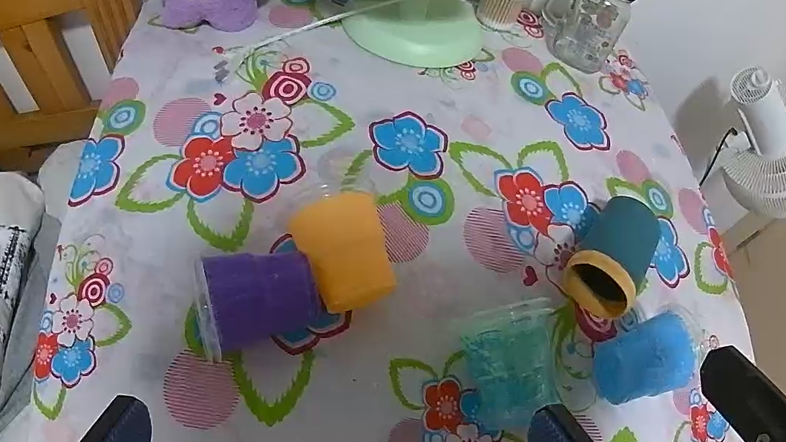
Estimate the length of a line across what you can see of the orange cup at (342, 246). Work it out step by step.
Actual size ≈ 5.8 cm
Edge pixels: (310, 261), (383, 228)
Size in pixels = sqrt((383 - 310)^2 + (261 - 228)^2) = 80 px
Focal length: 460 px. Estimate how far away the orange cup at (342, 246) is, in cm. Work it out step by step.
Distance = focal length * actual size / size in pixels = 460 * 5.8 / 80 = 33.4 cm
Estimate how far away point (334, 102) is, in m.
0.440
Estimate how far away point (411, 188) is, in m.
0.400
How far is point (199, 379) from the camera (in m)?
0.319
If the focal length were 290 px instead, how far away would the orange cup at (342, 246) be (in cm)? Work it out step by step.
Distance = focal length * actual size / size in pixels = 290 * 5.8 / 80 = 21.0 cm
